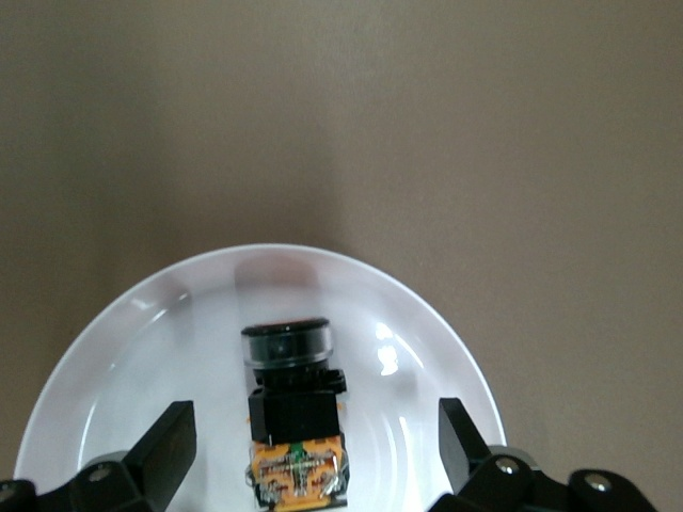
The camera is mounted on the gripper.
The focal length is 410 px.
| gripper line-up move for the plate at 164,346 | Left by 0.063 meters, up by 0.023 meters. |
